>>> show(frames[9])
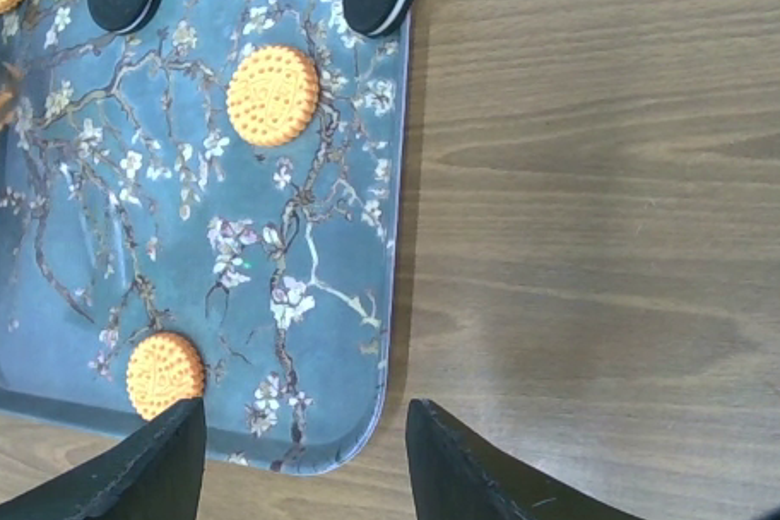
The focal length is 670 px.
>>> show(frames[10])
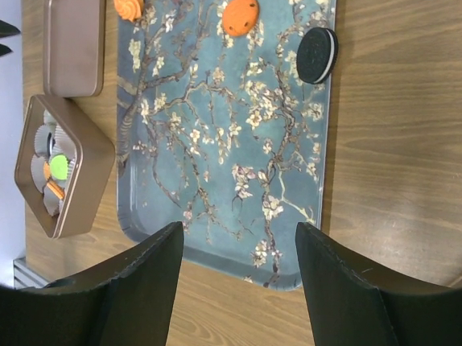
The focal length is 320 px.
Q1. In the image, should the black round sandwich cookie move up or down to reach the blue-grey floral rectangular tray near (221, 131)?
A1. down

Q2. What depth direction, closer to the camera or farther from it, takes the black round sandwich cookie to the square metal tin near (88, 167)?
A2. farther

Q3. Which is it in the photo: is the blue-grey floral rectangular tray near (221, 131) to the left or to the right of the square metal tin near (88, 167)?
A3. right

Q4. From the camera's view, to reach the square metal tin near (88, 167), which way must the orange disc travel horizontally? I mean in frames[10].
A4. left

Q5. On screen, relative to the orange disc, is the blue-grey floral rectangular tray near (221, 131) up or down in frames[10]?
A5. down

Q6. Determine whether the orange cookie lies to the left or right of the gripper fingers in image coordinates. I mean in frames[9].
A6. left

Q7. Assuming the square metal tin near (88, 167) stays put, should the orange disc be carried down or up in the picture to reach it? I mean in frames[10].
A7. down

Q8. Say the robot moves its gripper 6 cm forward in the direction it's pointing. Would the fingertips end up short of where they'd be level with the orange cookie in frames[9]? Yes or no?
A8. yes

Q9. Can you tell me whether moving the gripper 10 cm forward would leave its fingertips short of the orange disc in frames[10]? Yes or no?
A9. yes

